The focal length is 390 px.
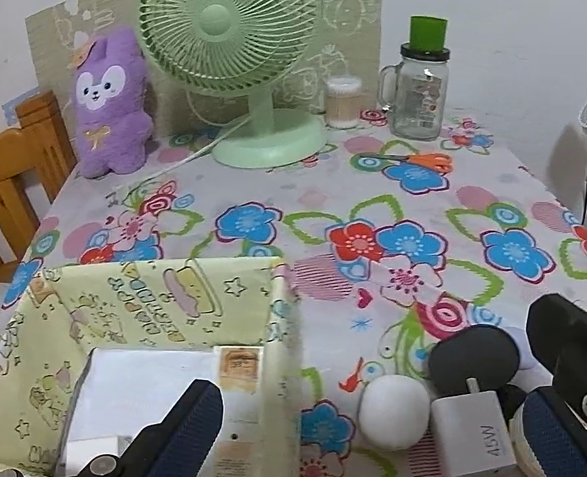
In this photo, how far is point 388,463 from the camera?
0.219m

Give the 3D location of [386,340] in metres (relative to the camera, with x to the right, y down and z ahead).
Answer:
(0.072, 0.080, 0.294)

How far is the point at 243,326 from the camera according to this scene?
0.873ft

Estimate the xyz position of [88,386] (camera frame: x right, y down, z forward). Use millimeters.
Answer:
(-176, 114, 278)

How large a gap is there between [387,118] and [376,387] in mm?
498

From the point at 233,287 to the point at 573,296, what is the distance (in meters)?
0.309

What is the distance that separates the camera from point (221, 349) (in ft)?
0.880

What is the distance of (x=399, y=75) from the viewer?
52.2cm

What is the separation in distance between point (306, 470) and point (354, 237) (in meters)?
0.236

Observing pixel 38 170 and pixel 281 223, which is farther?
pixel 38 170

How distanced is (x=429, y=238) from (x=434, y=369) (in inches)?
6.51

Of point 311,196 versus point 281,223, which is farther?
point 311,196

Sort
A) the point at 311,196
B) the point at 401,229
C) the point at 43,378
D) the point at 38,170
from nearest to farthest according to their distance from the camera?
the point at 43,378, the point at 401,229, the point at 311,196, the point at 38,170

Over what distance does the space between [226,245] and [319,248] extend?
0.097 metres

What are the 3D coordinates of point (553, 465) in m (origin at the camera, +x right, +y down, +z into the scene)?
(0.058, 0.052, 0.064)

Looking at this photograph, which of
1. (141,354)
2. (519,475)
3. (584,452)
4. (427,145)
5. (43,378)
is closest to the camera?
(584,452)

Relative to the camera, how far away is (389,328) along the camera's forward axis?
30.4cm

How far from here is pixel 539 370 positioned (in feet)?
0.824

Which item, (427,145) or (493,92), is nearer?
(427,145)

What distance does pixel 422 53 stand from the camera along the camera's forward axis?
1.568 feet

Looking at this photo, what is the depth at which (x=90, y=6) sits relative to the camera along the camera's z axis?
48.9cm

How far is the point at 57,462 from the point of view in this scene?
0.219m

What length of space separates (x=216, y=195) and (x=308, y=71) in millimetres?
287
